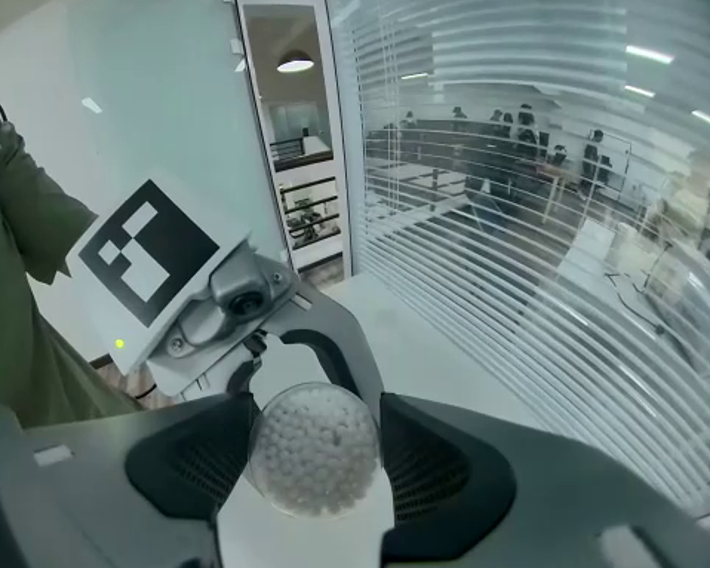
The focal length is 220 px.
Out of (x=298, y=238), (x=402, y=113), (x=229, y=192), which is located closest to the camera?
(x=402, y=113)

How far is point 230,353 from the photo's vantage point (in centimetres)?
11.7

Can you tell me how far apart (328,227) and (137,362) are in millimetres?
2127

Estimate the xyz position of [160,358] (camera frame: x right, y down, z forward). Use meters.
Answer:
(-0.116, 0.046, 0.102)

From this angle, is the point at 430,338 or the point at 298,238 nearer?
the point at 430,338

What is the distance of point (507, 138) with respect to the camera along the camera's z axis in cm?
26.4

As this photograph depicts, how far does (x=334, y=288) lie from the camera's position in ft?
2.135

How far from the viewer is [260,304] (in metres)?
0.115

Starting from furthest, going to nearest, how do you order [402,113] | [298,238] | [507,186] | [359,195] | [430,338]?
[298,238] → [359,195] → [430,338] → [402,113] → [507,186]

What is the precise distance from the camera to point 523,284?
332 millimetres

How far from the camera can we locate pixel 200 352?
110mm

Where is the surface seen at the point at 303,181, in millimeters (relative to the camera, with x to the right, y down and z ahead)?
(-409, -844, 1707)

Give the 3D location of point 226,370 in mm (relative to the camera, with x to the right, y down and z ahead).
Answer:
(-76, 52, 116)

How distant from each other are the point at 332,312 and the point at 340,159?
1.776ft

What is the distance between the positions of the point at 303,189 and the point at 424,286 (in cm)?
159.0

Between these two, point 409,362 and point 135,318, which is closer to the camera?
point 135,318

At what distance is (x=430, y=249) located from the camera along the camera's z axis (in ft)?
1.578

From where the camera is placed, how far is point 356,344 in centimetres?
13.7

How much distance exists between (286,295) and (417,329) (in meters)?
0.449

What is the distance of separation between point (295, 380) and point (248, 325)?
0.364m

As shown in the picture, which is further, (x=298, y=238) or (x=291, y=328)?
(x=298, y=238)

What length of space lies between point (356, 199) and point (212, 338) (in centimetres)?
57.7

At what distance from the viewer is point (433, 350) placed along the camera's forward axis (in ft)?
1.566
